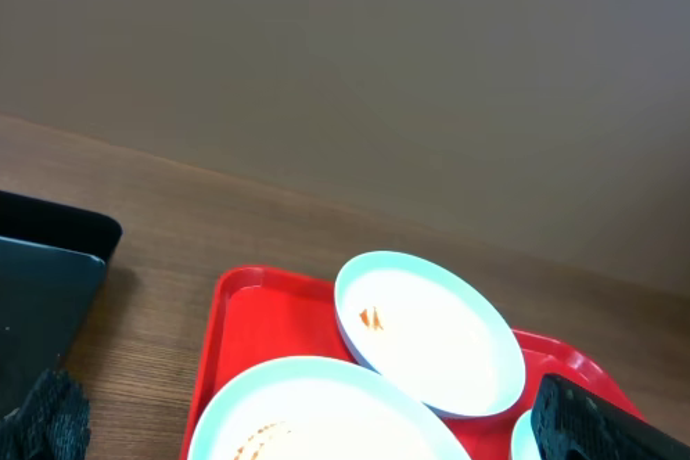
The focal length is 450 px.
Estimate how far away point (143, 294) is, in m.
0.360
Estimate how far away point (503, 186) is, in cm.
65.7
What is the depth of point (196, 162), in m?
0.593
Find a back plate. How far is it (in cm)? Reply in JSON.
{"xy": [427, 330], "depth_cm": 43.6}
